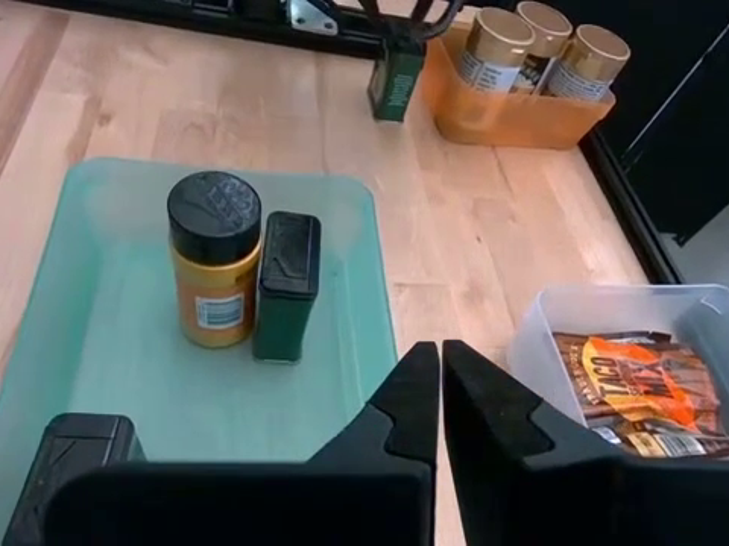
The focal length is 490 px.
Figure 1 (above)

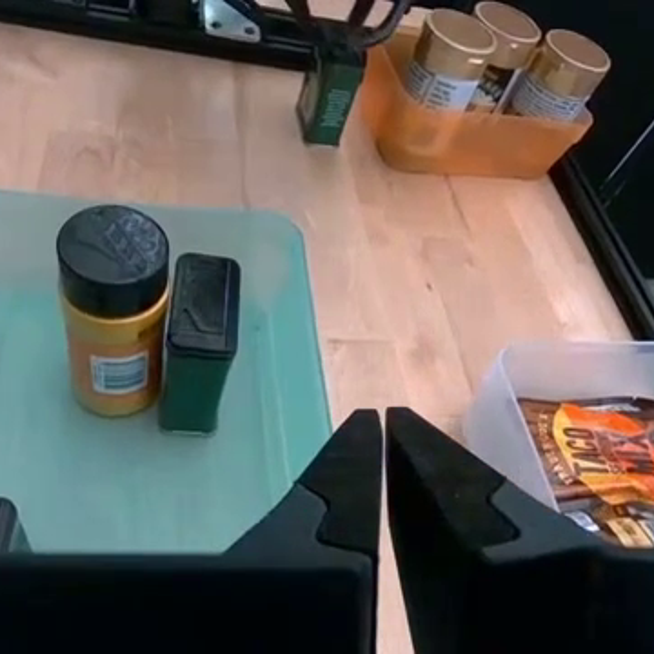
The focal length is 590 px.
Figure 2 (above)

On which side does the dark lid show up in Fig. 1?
Left
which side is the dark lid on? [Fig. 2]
Left
